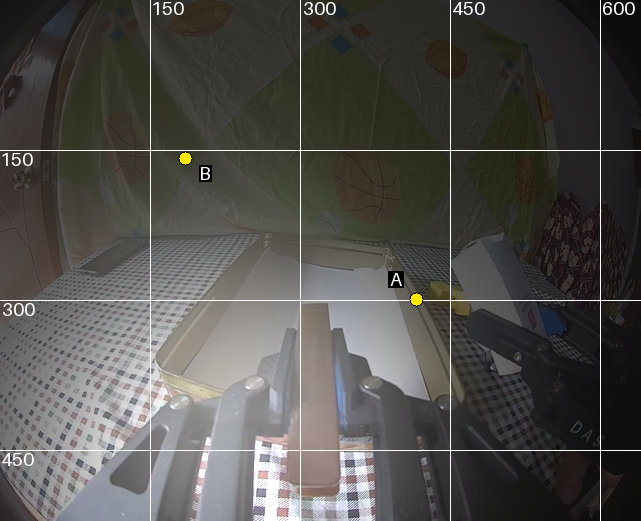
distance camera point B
40.1 centimeters.

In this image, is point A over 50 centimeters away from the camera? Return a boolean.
False

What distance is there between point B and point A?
47.2 centimeters.

